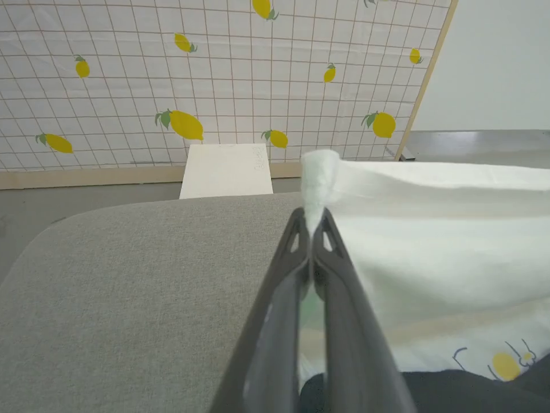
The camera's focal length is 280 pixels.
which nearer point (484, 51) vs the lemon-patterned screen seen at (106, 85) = The lemon-patterned screen seen at (106, 85).
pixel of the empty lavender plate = Not in view.
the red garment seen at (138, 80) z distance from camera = Not in this picture.
